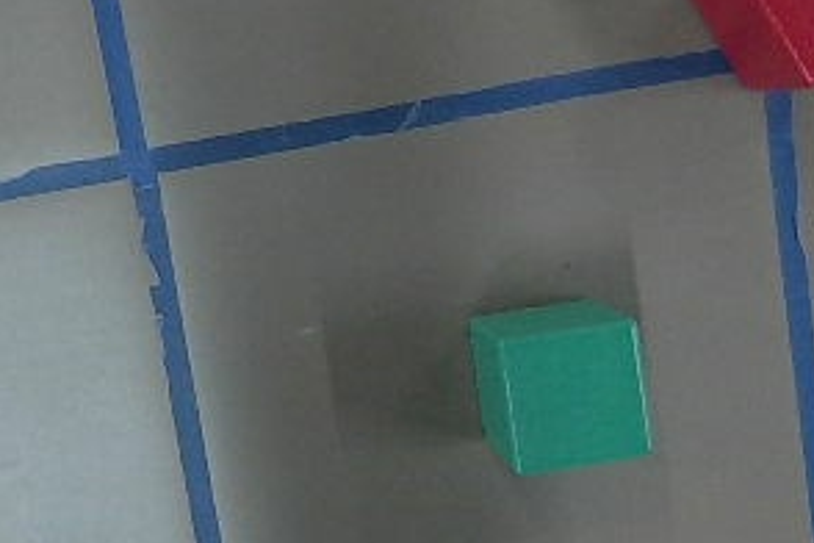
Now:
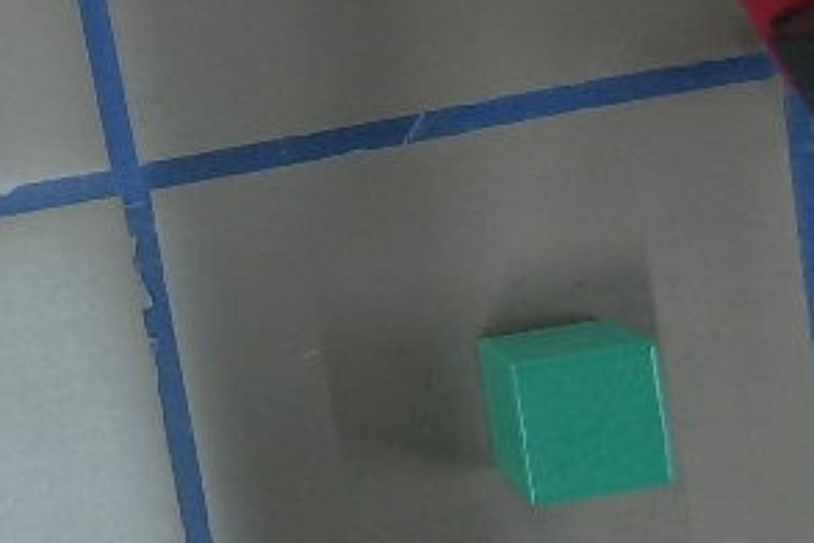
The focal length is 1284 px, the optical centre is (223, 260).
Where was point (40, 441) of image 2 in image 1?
[52, 412]
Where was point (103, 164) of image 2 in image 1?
[113, 148]
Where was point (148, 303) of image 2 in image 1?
[155, 280]
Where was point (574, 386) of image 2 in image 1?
[559, 362]
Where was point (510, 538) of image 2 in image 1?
[499, 506]
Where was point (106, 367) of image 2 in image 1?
[115, 341]
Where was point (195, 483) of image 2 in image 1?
[199, 452]
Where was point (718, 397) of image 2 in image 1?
[698, 374]
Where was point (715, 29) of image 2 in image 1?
[699, 22]
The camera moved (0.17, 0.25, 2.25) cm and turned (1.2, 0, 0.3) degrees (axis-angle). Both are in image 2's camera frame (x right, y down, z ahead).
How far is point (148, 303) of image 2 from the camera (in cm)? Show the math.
In image 1: (155, 280)
Lens distortion: small
Without the rotation = (155, 280) rotated by (-1.2, 0, -0.3) degrees = (155, 307)
Disparity in x = 155 - 148 = 7 px, too small to triangulate
Estimated depth ≈ 46.1 cm
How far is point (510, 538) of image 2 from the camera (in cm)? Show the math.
In image 1: (499, 506)
Lens distortion: small
Without the rotation = (499, 506) rotated by (-1.2, 0, -0.3) degrees = (502, 533)
Disparity in x = 502 - 510 = -8 px, too small to triangulate
Estimated depth ≈ 47.5 cm
